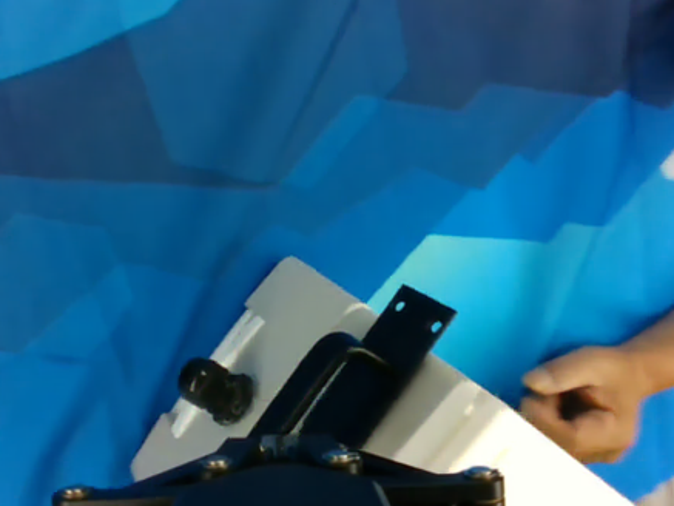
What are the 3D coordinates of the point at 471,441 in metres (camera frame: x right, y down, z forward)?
(0.053, 0.075, 0.279)

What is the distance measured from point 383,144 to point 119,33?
0.566ft

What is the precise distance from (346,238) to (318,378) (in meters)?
0.168

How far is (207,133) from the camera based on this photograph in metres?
0.390

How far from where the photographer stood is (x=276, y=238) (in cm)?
42.9

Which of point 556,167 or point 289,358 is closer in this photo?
point 289,358

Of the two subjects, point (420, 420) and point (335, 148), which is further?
point (335, 148)

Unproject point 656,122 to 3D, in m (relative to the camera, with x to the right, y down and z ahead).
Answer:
(0.237, -0.097, 0.542)

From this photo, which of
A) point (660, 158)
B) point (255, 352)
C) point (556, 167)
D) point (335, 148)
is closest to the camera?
point (255, 352)

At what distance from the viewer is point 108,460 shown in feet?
1.379

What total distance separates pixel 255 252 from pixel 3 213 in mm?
144

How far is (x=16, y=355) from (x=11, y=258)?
2.25 inches

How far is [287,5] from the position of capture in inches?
15.39

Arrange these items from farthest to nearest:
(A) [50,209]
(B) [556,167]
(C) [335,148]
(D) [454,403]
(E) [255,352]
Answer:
(B) [556,167] → (C) [335,148] → (E) [255,352] → (A) [50,209] → (D) [454,403]

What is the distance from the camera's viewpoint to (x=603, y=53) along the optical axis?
0.501m

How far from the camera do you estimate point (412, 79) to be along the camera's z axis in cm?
44.0

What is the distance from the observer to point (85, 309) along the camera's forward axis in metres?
0.387

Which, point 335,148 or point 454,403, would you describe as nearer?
point 454,403

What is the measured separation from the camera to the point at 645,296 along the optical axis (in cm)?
59.4

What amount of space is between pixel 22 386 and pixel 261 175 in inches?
7.21

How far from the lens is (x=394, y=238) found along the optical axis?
0.468 meters

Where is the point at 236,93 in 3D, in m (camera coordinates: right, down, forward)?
(-0.056, -0.090, 0.391)

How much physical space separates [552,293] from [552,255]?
3.2 centimetres
